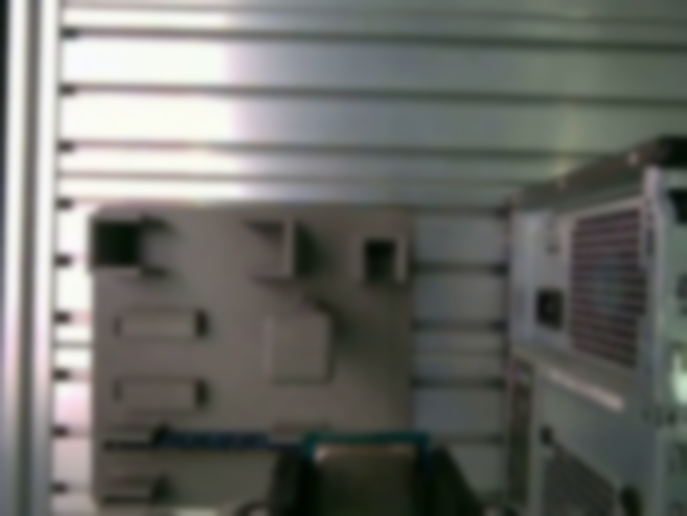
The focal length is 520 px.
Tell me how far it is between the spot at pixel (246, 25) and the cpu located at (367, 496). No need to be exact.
0.33 metres.
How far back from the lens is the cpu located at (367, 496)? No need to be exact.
0.14 metres.
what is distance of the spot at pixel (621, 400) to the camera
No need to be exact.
0.22 metres.
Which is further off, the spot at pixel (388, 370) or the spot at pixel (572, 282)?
The spot at pixel (388, 370).
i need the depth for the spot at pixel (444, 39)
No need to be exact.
0.37 metres.
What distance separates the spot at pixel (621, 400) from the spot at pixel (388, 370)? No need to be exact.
0.17 metres.
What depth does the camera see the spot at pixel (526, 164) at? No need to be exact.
0.37 metres.
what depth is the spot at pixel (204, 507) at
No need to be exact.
0.35 metres.
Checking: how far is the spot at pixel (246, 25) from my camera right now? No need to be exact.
0.37 metres.
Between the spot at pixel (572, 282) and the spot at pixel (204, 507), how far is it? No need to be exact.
0.28 metres.
